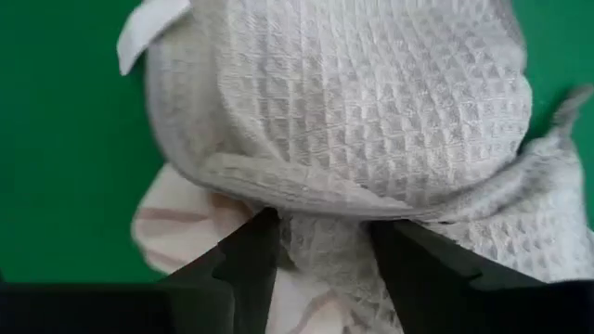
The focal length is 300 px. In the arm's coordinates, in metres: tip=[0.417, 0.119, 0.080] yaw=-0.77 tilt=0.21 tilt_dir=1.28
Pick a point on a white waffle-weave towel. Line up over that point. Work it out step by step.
White waffle-weave towel: at (371, 111)
Spot straight below the gripper: (330, 219)
Offset right in the image ≈ 0.013 m
Offset up in the image ≈ 0.039 m
Image right, in the arm's axes = (cos(yaw), sin(yaw)) = (cos(-0.77), sin(-0.77)) = (0.718, -0.696)
Image up, in the arm's axes = (-sin(yaw), cos(yaw)) = (0.696, 0.718)
Move = offset right · image right + offset up · image up = 0.013 · (0.718, -0.696) + 0.039 · (0.696, 0.718) = (0.036, 0.019) m
Goal = tip + move = (0.417, 0.119) + (0.036, 0.019) = (0.453, 0.138) m
Length of the move = √(0.036² + 0.019²) = 0.041 m
Lined up already (within 0.02 m)? 0.041 ≥ 0.02, so no
